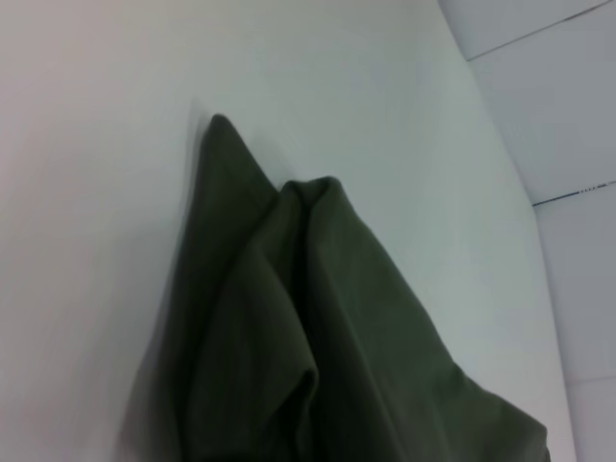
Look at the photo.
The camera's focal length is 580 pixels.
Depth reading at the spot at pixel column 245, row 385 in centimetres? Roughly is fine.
21 cm.

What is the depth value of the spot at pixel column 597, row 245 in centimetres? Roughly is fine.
107 cm.

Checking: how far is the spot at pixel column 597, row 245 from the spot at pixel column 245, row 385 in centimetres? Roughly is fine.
103 cm.

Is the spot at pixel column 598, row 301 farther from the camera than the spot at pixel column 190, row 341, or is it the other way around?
The spot at pixel column 598, row 301.

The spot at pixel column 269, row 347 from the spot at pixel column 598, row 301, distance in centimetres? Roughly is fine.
96 cm.

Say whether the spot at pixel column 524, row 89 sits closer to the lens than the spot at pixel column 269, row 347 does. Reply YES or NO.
NO.

